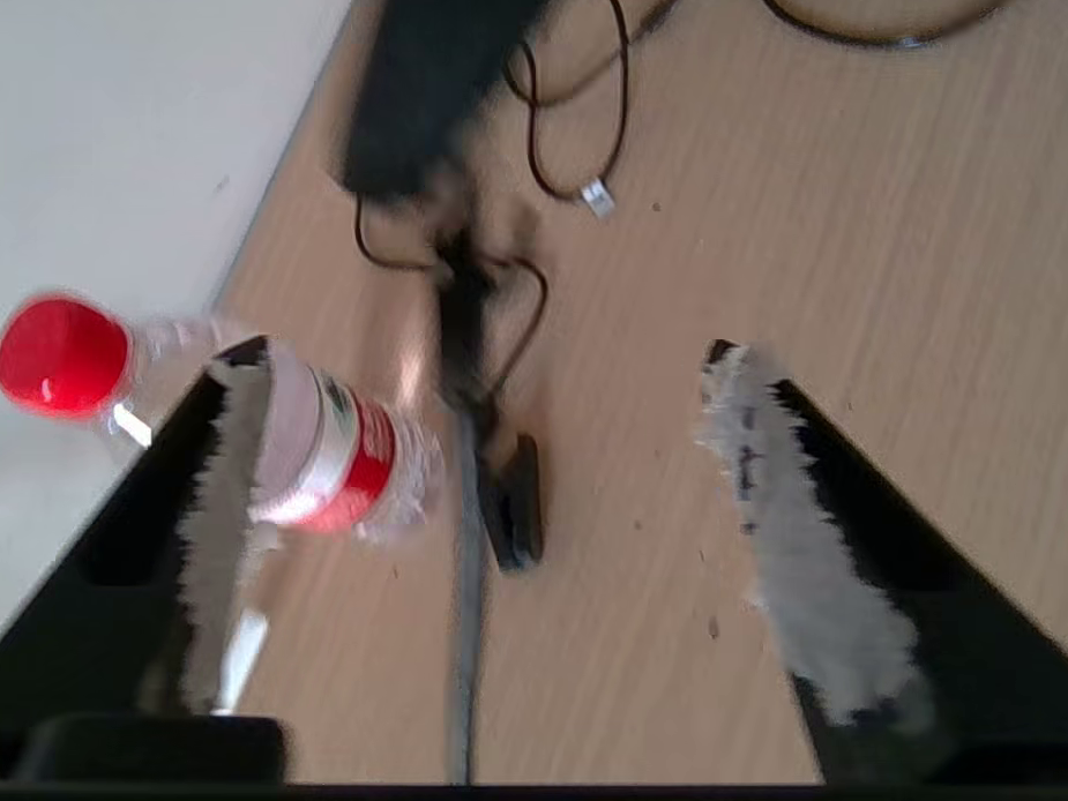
1. Find the true width of the red cap.
3.2 centimeters
